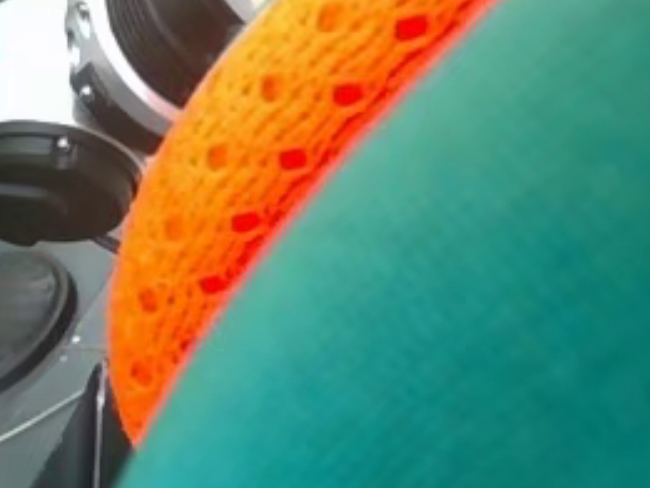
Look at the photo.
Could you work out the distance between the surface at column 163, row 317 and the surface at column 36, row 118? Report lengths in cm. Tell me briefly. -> ~25.4 centimetres
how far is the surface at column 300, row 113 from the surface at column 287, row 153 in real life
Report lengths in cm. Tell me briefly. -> Around 0.3 centimetres.
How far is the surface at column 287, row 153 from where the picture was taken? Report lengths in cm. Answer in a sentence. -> The depth is 6.4 centimetres.
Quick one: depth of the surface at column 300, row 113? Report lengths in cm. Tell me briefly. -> Maybe 6.4 centimetres.
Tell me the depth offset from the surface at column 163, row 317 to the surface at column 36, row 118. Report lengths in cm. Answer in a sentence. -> It's 23.7 centimetres farther away.
